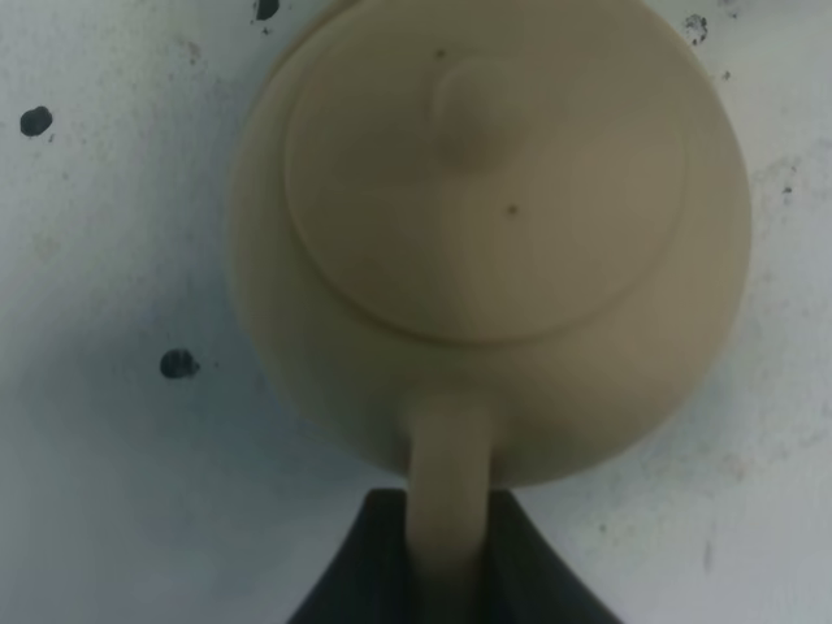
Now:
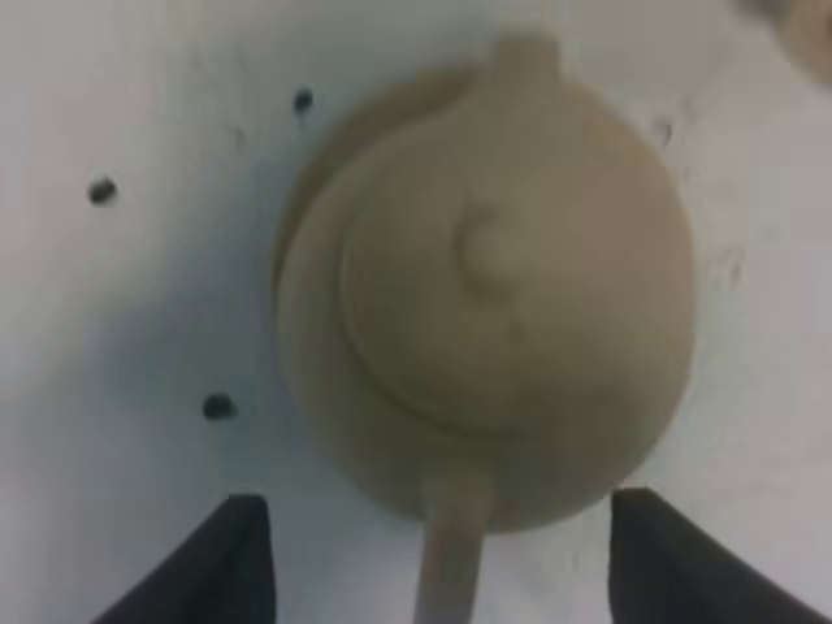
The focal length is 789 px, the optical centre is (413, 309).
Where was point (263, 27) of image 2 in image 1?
out of view
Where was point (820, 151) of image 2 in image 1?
out of view
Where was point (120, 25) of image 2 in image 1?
out of view
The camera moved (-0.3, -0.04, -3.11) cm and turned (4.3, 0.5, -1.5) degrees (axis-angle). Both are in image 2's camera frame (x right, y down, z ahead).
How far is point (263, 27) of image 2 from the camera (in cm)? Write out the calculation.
In image 1: out of view, so can't triangulate
Estimated depth ≈ 19.5 cm
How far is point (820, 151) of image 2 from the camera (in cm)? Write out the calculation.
In image 1: out of view, so can't triangulate
Estimated depth ≈ 18.6 cm
